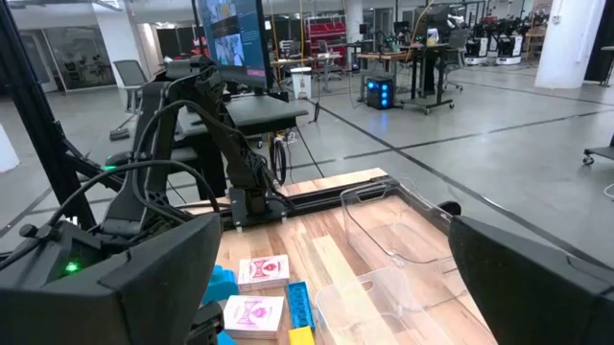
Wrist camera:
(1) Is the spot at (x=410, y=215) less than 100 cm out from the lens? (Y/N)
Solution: Y
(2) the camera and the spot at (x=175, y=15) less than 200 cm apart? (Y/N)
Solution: N
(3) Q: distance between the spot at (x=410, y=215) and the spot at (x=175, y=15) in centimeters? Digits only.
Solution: 531.7
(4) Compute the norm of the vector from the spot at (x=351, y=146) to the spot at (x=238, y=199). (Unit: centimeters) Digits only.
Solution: 304.7
